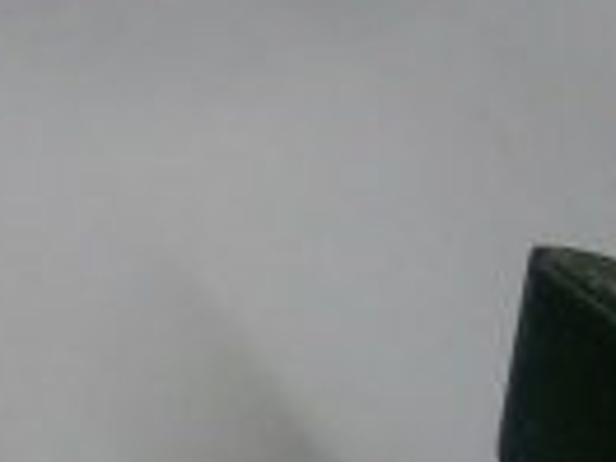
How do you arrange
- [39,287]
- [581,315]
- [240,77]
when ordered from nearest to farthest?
[581,315], [39,287], [240,77]

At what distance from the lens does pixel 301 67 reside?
191mm

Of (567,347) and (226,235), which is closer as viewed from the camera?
(567,347)

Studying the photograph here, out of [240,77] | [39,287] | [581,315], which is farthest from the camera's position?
[240,77]

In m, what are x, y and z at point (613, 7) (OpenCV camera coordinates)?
(0.051, -0.038, 0.194)

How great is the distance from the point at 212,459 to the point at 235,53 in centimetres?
8.1

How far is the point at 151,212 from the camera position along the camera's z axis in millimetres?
175

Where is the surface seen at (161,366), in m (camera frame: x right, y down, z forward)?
(-0.023, 0.021, 0.157)

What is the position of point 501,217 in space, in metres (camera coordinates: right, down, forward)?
(0.029, -0.002, 0.170)

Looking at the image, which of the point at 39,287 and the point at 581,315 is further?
the point at 39,287

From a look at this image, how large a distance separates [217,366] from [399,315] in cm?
2.9

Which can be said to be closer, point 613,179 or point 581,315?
point 581,315

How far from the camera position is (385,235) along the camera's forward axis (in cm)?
16.9

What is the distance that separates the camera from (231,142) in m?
0.182

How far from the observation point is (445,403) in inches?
5.99

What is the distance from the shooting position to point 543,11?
0.195m

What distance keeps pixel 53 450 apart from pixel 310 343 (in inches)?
1.69

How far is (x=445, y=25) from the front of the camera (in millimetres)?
194

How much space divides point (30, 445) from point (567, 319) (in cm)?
8.7

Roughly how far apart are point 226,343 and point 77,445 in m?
0.028

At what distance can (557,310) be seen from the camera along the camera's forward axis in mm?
101

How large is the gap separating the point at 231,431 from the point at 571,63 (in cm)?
8.7

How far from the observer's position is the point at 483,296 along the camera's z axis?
0.532ft
